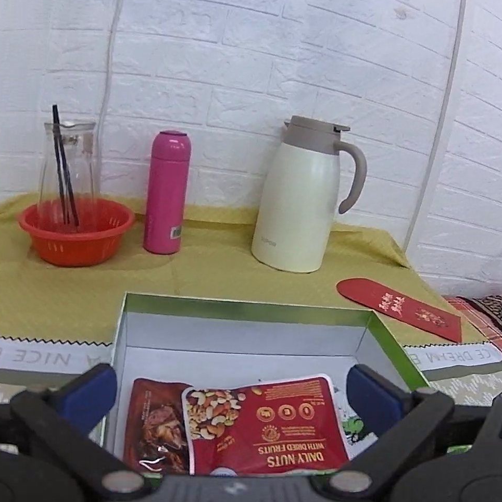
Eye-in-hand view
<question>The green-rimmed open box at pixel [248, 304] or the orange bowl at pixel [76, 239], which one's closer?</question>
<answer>The green-rimmed open box.</answer>
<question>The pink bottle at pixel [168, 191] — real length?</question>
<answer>~20.4 centimetres.</answer>
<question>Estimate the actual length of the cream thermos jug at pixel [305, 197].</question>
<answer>~26.6 centimetres.</answer>
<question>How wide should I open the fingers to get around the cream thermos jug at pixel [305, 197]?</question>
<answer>~15.0 centimetres.</answer>
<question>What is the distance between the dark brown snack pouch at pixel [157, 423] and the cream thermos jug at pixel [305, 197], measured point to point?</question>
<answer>~44.0 centimetres.</answer>
